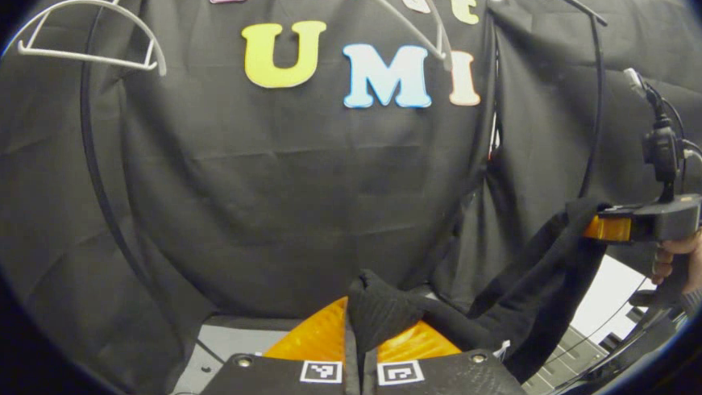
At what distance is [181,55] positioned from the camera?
620mm

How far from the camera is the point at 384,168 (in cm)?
75.9

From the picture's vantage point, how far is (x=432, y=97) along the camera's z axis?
0.746 meters

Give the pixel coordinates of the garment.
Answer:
(535, 294)

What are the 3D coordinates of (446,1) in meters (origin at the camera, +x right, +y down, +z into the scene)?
(0.360, -0.816, 0.639)

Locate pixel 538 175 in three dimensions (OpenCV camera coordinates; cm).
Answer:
(68.6, -6.9, 75.9)

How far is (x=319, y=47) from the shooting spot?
2.368 feet

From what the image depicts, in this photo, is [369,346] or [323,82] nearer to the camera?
[369,346]

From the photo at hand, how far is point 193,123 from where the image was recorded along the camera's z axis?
655 millimetres

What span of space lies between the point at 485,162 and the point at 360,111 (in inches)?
18.79

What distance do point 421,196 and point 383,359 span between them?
30.09 inches

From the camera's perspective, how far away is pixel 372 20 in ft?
2.276

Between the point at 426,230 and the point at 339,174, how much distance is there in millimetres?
374

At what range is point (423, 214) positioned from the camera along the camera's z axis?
83.0cm

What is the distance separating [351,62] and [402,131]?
1.021 feet

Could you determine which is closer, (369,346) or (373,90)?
(369,346)

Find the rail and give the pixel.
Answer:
(600,90)

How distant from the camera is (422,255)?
0.887 metres
